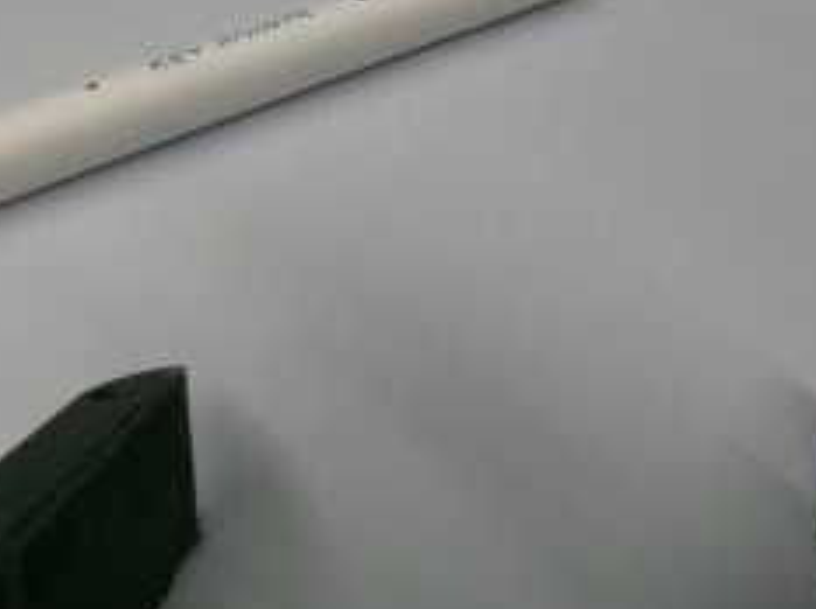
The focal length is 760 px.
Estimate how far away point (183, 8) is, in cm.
14.7
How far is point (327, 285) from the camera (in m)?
0.119
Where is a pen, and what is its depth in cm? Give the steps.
Pixel: (169, 96)
Edge pixels: (163, 59), (189, 131)
Span in pixels = √((189 - 163)² + (131 - 59)²) = 77 px
True span ≈ 1.2 cm
Depth = focal length · true span / span in pixels = 760 · 1.2 / 77 = 11.8 cm
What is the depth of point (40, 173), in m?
0.122
